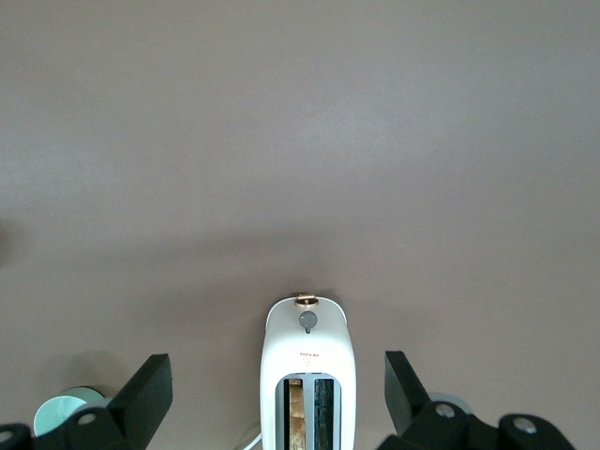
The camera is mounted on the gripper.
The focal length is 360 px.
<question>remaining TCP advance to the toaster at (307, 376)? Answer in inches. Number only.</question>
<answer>12.0</answer>
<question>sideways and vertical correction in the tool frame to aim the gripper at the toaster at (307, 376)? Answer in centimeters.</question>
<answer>right by 2.1 / down by 17.9</answer>
